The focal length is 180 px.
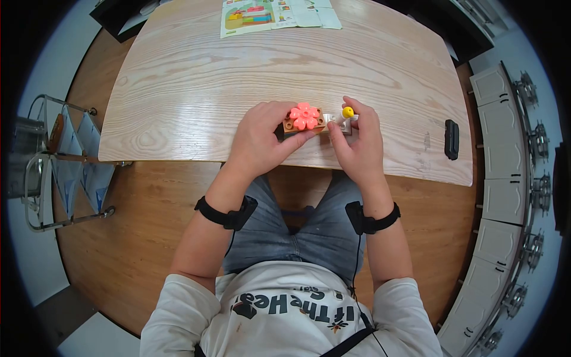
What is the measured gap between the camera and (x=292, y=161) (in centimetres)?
31.5

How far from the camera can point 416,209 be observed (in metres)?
1.094

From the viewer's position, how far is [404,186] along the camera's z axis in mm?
1112

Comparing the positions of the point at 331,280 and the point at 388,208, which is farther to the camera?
the point at 331,280

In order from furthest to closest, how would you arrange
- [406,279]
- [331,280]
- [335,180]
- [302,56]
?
[335,180]
[331,280]
[302,56]
[406,279]

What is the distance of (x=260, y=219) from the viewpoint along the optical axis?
1.578 feet

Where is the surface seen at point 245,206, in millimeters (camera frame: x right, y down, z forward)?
(-78, 33, 329)

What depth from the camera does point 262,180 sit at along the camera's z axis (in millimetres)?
538

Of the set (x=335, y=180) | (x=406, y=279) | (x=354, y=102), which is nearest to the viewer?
(x=354, y=102)

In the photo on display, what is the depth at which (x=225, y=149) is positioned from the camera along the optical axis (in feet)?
1.018

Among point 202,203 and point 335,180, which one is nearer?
point 202,203

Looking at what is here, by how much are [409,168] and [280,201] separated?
2.825 feet

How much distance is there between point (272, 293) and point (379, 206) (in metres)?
0.233

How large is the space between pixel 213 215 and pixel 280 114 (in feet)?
0.602

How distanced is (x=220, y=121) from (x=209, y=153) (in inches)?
2.44

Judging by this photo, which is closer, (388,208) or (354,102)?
(354,102)

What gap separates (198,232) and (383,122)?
40.0 centimetres

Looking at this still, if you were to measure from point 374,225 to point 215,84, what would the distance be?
40.4 cm

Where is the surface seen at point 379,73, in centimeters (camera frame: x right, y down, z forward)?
(20.7, -25.9, 31.5)

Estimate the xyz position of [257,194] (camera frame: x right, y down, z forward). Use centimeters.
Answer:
(-8.6, 1.6, 51.0)

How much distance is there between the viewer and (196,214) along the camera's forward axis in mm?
273

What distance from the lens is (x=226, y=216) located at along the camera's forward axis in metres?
0.279

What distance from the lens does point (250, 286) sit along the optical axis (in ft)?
1.014
